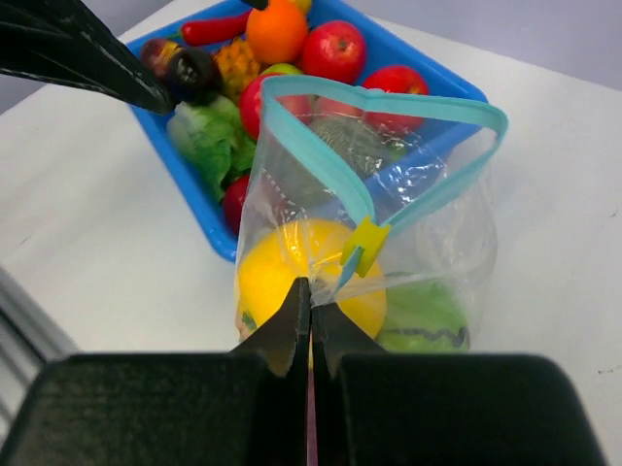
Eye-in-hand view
Input: Depth reading at point (294, 297)? (in centimeters) Answer in JSON.
Output: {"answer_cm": 12.0}
Input: Depth reading at point (496, 39)? (in centimeters) Answer in JSON.
Output: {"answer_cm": 59.1}
Input: Depth reading at point (529, 213)? (in centimeters) Answer in JSON.
Output: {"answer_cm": 45.1}
Input: Depth reading at point (54, 62)? (in centimeters) Answer in JSON.
Output: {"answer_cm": 14.6}
Input: Depth reading at point (461, 44)? (in centimeters) Answer in JSON.
Output: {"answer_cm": 62.6}
